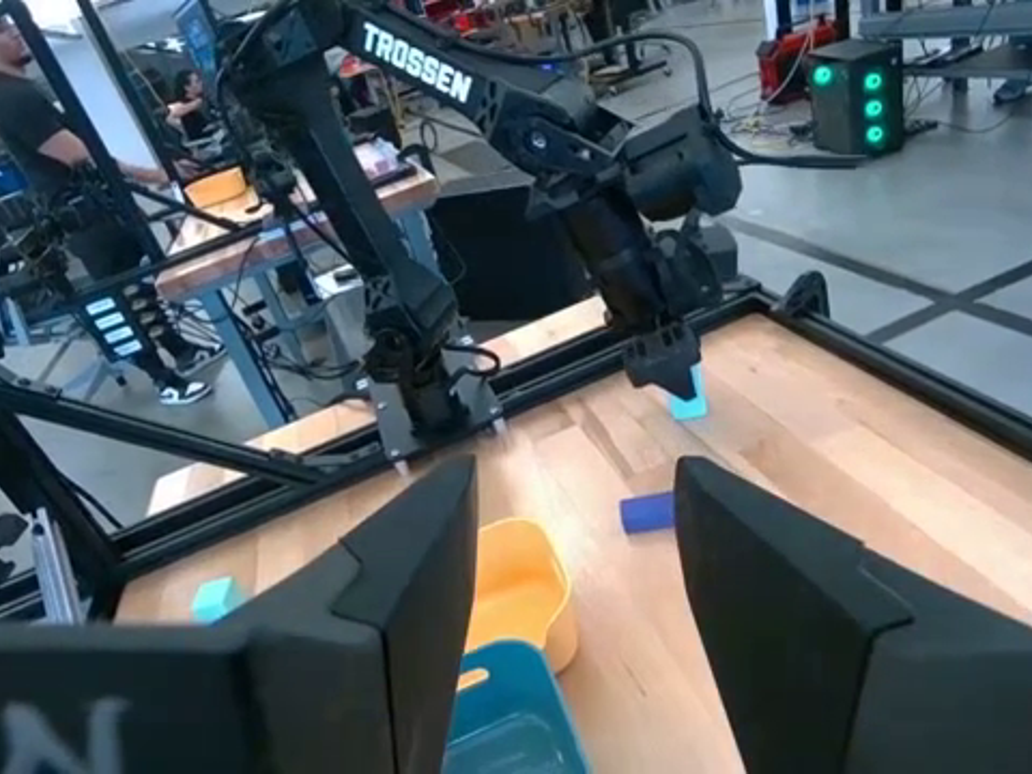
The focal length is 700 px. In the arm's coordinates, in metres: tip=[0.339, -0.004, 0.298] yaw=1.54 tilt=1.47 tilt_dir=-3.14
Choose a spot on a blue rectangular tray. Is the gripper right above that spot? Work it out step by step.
Blue rectangular tray: at (517, 721)
Where the gripper would land: below the picture
Offset right in the picture ≈ -0.102 m
Offset up in the picture ≈ 0.188 m
Picture right, in the arm's axes = (cos(yaw), sin(yaw)) = (cos(1.54), sin(1.54)) = (0.031, 1.000)
Picture up, in the arm's axes = (-sin(yaw), cos(yaw)) = (-1.000, 0.031)
Move = offset right × picture right + offset up × picture up = -0.102 × (0.031, 1.000) + 0.188 × (-1.000, 0.031) = (-0.191, -0.096) m
New position = tip + move = (0.339, -0.004) + (-0.191, -0.096) = (0.148, -0.100) m
Distance to move = √((-0.191)² + (-0.096)²) = 0.214 m
Lined up (within 0.02 m)? 0.214 ≥ 0.02, so no
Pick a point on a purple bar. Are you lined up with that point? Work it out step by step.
Purple bar: at (646, 512)
Where the gripper would land: below the picture
Offset right in the picture ≈ 0.005 m
Offset up in the picture ≈ 0.336 m
Picture right, in the arm's axes = (cos(yaw), sin(yaw)) = (cos(1.54), sin(1.54)) = (0.031, 1.000)
Picture up, in the arm's axes = (-sin(yaw), cos(yaw)) = (-1.000, 0.031)
Move = offset right × picture right + offset up × picture up = 0.005 × (0.031, 1.000) + 0.336 × (-1.000, 0.031) = (-0.336, 0.015) m
New position = tip + move = (0.339, -0.004) + (-0.336, 0.015) = (0.003, 0.011) m
Distance to move = √((-0.336)² + 0.015²) = 0.336 m
Lined up (within 0.02 m)? 0.336 ≥ 0.02, so no
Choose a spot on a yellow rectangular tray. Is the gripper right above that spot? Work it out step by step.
Yellow rectangular tray: at (517, 585)
Where the gripper would land: below the picture
Offset right in the picture ≈ -0.098 m
Offset up in the picture ≈ 0.291 m
Picture right, in the arm's axes = (cos(yaw), sin(yaw)) = (cos(1.54), sin(1.54)) = (0.031, 1.000)
Picture up, in the arm's axes = (-sin(yaw), cos(yaw)) = (-1.000, 0.031)
Move = offset right × picture right + offset up × picture up = -0.098 × (0.031, 1.000) + 0.291 × (-1.000, 0.031) = (-0.294, -0.089) m
New position = tip + move = (0.339, -0.004) + (-0.294, -0.089) = (0.045, -0.093) m
Distance to move = √((-0.294)² + (-0.089)²) = 0.307 m
Lined up (within 0.02 m)? 0.307 ≥ 0.02, so no
